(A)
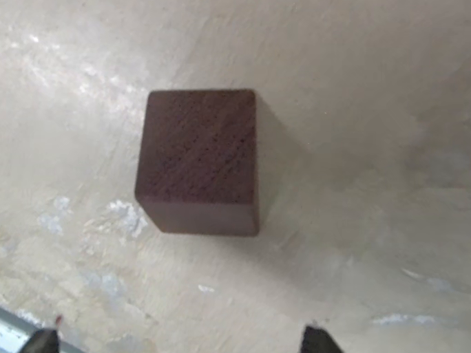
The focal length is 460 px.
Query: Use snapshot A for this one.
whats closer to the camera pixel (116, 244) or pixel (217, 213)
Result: Going with pixel (217, 213).
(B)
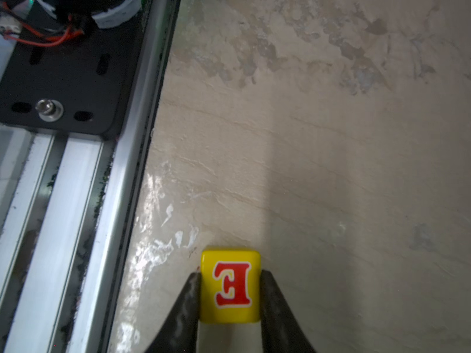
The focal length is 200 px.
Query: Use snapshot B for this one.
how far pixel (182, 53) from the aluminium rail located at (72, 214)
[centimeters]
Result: approx 12.0 centimeters
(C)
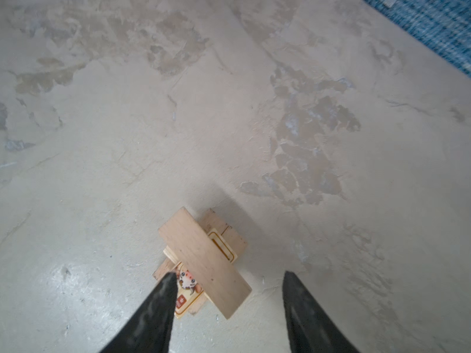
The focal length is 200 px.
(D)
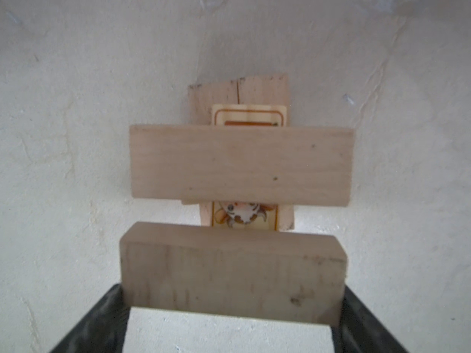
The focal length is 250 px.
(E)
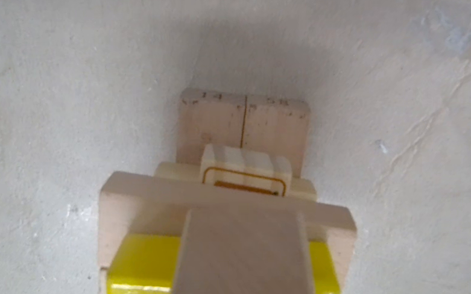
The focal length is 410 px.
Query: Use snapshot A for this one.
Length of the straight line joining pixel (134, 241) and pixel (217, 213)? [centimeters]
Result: I get 3.7 centimeters.
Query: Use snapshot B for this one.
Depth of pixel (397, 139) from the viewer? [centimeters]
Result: It's 14.2 centimeters away.
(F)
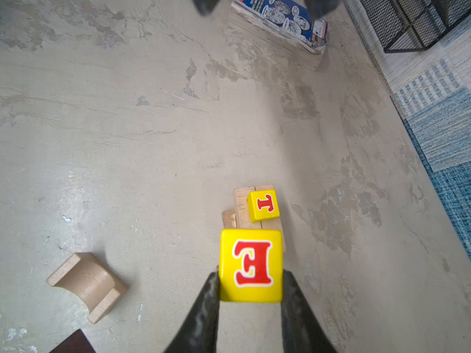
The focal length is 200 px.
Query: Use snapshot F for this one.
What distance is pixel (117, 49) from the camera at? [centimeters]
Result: About 31.5 centimeters from the camera.
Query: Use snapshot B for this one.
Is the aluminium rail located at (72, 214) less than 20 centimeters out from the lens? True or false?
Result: True.
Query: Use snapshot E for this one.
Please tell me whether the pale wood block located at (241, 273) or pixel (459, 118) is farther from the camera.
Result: Pixel (459, 118), it's more distant.
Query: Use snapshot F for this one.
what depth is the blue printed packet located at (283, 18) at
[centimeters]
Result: I'd say 38.3 centimeters.
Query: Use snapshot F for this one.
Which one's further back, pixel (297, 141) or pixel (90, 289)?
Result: Pixel (297, 141) is further away.
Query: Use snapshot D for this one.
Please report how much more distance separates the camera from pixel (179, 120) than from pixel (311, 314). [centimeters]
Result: That's about 5.2 centimeters.
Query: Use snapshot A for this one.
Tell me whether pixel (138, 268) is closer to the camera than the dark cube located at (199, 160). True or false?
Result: False.
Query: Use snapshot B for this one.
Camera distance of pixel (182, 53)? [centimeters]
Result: Looks like 14.0 centimeters.
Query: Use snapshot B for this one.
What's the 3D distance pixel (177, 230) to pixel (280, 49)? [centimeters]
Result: 14.0 centimeters
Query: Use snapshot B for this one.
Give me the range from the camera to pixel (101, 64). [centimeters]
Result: Estimated at 12.4 centimeters.
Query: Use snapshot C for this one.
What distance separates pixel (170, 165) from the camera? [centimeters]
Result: 21.2 centimeters from the camera.
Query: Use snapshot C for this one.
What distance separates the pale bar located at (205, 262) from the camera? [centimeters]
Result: Somewhere near 14.0 centimeters.
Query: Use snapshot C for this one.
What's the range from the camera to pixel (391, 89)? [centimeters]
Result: I'd say 27.3 centimeters.
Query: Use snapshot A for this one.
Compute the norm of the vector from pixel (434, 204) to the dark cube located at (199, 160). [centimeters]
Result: Roughly 6.2 centimeters in a straight line.
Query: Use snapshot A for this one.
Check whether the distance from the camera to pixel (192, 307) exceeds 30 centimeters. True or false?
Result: False.
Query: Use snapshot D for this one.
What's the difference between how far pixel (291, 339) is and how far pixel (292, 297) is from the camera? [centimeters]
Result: My estimate is 7.9 centimeters.
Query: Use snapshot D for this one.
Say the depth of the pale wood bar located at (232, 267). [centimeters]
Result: Roughly 8.6 centimeters from the viewpoint.
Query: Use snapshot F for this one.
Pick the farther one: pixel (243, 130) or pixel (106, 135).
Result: pixel (243, 130)
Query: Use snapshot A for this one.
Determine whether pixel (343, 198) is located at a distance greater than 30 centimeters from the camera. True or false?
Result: False.
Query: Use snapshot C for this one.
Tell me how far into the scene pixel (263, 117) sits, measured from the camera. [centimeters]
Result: Pixel (263, 117) sits about 23.9 centimeters away.
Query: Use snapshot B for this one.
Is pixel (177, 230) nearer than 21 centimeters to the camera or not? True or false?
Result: True.
